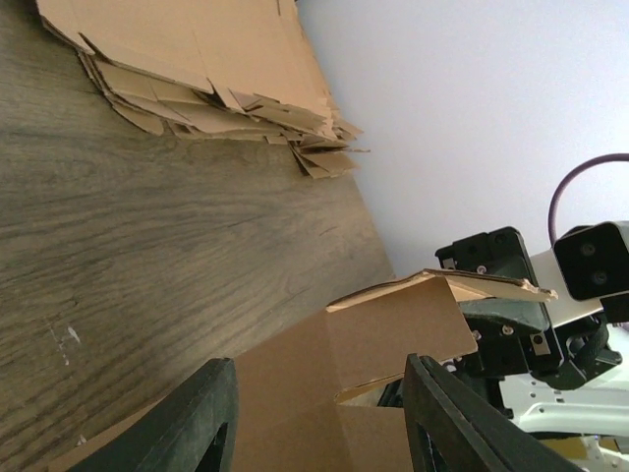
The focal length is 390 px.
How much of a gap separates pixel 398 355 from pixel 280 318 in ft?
0.969

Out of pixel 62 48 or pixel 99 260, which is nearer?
pixel 99 260

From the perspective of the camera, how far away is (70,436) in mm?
223

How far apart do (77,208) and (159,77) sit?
14.8 centimetres

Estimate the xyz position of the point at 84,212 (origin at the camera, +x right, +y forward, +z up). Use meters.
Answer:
(-0.172, 0.280, 0.019)

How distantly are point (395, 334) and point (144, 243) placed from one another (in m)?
0.242

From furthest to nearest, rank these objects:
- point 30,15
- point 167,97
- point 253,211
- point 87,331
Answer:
1. point 253,211
2. point 167,97
3. point 30,15
4. point 87,331

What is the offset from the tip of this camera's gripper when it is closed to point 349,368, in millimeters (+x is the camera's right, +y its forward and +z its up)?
(11, 48, -13)

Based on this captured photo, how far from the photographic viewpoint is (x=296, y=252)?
19.78 inches

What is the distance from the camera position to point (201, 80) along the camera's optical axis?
400 millimetres

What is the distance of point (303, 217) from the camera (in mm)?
550

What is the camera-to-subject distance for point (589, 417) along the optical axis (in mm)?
446

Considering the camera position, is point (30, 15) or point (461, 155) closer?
point (30, 15)

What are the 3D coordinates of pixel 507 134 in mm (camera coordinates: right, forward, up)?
(346, 699, 192)

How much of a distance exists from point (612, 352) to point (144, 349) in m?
0.415

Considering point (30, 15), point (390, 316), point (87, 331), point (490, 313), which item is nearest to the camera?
point (390, 316)

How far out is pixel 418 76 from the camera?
2.439 feet

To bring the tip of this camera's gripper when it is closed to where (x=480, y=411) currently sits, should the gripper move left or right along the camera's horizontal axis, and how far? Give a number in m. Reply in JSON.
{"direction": "right", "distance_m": 0.027}

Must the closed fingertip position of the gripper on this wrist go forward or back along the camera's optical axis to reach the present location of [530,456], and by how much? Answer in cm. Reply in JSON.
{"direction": "back", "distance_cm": 4.3}

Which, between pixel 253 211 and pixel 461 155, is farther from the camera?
pixel 461 155

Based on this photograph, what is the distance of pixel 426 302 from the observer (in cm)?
15.4

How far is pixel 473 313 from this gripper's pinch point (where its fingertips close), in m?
0.154

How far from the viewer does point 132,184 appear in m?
0.325

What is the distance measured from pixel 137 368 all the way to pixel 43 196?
0.442 feet

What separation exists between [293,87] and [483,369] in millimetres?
446

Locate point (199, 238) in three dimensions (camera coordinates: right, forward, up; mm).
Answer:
(-114, 368, 1)

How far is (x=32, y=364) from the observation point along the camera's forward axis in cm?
22.1
